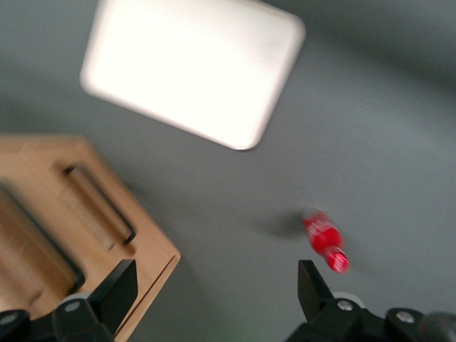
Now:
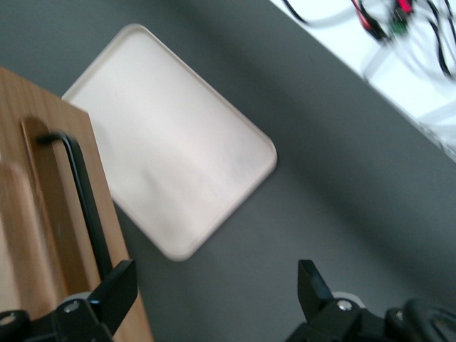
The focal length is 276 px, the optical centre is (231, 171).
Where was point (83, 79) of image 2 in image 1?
[91, 32]
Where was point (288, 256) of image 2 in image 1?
[333, 109]
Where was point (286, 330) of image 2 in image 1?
[352, 170]
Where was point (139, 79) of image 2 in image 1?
[142, 10]
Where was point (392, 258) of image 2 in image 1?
[423, 73]
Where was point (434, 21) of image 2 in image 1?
out of view
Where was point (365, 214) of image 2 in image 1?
[387, 46]
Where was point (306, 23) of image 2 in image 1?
out of view
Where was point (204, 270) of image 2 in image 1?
[268, 151]
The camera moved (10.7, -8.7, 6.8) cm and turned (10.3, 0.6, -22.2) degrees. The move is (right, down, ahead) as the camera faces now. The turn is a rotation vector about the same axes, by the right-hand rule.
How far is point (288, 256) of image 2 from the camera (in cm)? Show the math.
Same point in image 1: (333, 109)
Lens distortion: small
Corrected for the turn = (333, 109) rotated by (-10.3, -0.6, 22.2) degrees = (335, 200)
Parallax in y = 200 - 256 = -56 px
Pixels from centre = 200 - 171 = 29 px
Depth = (focal length · move down - pixels from centre · move ahead) / parallax = (276 · (-8.7) - 29 · 6.8) / (-56) = (-2401.2 - 197.2) / (-56) = -2598.4 / (-56) = 46.4 cm
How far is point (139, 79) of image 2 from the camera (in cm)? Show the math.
Same point in image 1: (142, 10)
Lens distortion: small
Corrected for the turn = (142, 10) rotated by (-10.3, -0.6, 22.2) degrees = (200, 50)
Parallax in x = 200 - 139 = 61 px
Pixels from centre = 200 - 231 = -31 px
Depth = (focal length · move right - pixels from centre · move ahead) / parallax = (276 · 10.7 - (-31) · 6.8) / 61 = (2953.2 - (-210.8)) / 61 = 3164 / 61 = 51.9 cm
